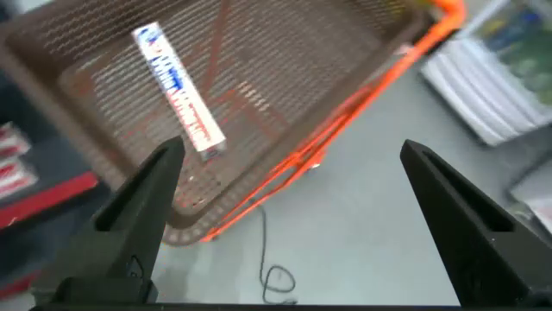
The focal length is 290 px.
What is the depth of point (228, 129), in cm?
43.6
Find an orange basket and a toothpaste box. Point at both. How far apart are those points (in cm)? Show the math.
Orange basket: pixel (280, 56), depth ≈ 49.5 cm
Toothpaste box: pixel (208, 138), depth ≈ 38.1 cm
Gap in the image plane ≈ 17.8 cm
Depth gap = 49.5 − 38.1 = 11.4 cm
Distance = √(gap in the image plane² + depth gap²) = √(17.8² + 11.4²) = 21.1 cm
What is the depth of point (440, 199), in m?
0.092
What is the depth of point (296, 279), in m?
1.062
